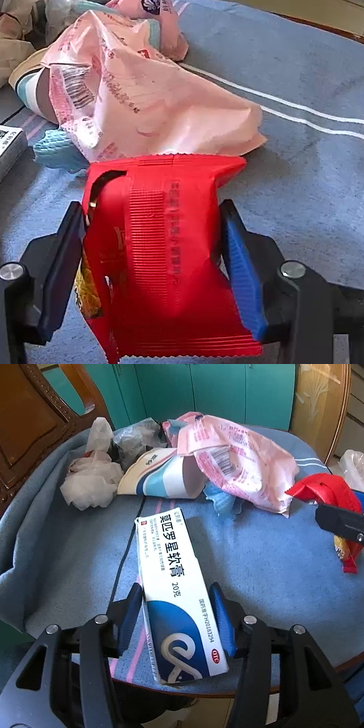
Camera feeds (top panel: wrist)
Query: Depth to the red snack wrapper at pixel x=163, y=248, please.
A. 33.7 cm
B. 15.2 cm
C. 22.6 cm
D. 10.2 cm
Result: D
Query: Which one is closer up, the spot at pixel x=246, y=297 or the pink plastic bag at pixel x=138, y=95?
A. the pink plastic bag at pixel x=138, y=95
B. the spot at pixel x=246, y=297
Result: B
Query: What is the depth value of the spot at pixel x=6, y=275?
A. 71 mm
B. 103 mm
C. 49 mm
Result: A
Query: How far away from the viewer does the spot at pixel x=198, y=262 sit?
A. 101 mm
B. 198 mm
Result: A
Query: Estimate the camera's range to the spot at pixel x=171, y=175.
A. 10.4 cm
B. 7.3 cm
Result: A
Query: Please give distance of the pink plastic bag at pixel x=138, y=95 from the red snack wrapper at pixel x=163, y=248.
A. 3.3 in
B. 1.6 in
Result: A
